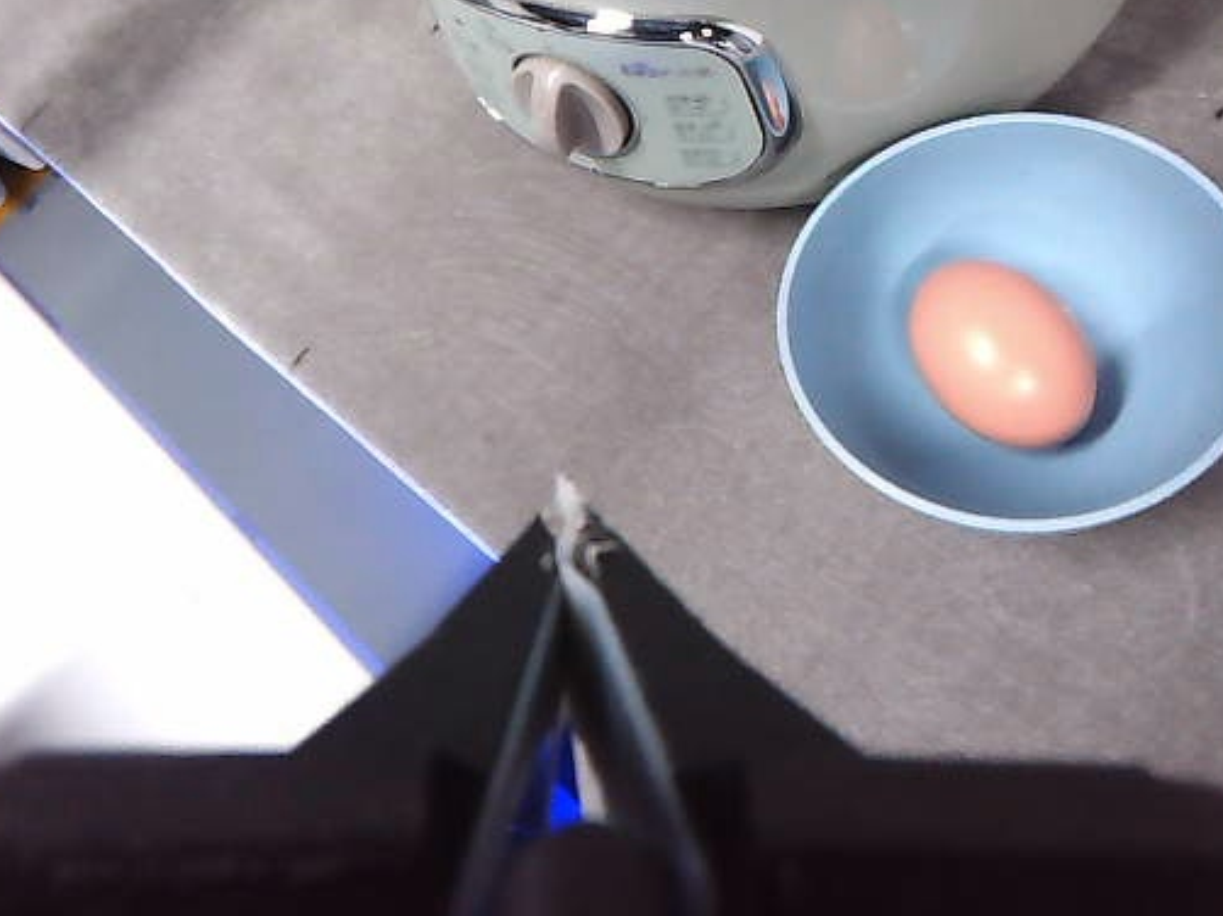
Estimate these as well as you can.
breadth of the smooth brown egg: 58 mm.
